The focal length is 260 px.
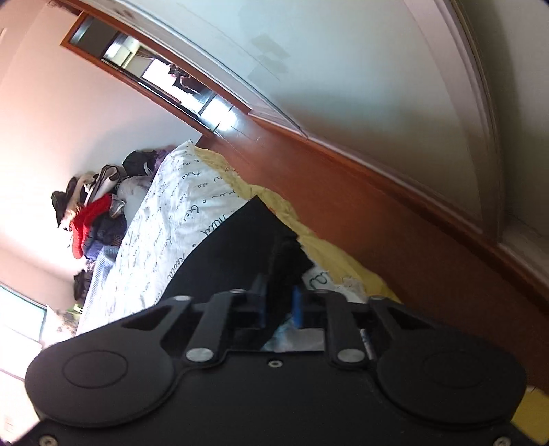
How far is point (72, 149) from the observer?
1.953m

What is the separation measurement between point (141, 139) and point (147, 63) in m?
2.274

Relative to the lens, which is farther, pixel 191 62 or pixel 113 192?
pixel 113 192

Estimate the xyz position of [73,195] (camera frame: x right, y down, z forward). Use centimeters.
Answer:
(-199.7, -26.6, 191.4)

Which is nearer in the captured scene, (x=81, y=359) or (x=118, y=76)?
(x=81, y=359)

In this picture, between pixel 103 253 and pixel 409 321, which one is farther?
pixel 103 253

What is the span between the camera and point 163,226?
15.62 inches

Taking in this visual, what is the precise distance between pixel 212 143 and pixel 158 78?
7.633 feet

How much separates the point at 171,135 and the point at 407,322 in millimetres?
2769

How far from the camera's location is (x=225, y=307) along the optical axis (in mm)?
84

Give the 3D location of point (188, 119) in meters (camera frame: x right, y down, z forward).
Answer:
(-0.927, -1.087, 2.426)

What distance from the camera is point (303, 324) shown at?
96mm

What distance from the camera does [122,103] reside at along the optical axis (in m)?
2.017

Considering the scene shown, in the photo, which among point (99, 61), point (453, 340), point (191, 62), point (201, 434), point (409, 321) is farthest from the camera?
point (99, 61)

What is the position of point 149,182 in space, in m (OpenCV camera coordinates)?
(-1.193, -0.376, 2.163)

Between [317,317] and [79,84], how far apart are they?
292.1 centimetres

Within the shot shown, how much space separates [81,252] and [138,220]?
200.0cm

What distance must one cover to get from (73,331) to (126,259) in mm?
2419

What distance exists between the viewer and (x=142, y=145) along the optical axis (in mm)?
2317

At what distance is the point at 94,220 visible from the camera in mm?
1835

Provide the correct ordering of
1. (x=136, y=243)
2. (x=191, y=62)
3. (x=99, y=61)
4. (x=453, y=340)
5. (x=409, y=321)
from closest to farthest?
(x=453, y=340) < (x=409, y=321) < (x=136, y=243) < (x=191, y=62) < (x=99, y=61)

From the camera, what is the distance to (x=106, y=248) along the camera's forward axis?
4.071 ft

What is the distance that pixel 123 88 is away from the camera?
1.954m
